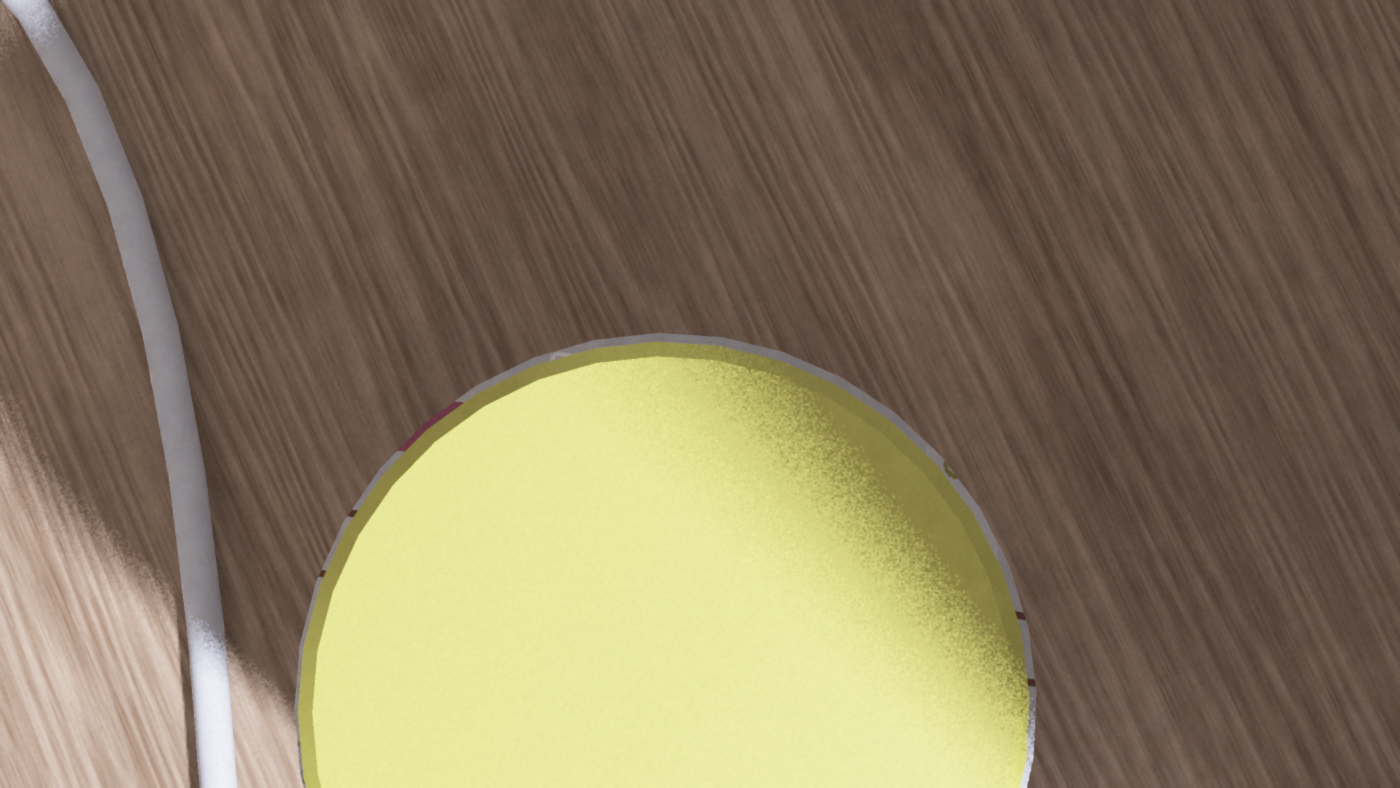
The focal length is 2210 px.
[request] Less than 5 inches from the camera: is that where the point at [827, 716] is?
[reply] nope
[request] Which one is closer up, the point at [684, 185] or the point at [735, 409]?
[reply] the point at [735, 409]
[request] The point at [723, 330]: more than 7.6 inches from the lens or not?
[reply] yep
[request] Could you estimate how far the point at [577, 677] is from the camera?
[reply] 9.8 inches
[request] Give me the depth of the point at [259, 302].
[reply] 14.7 inches
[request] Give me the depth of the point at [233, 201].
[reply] 14.8 inches
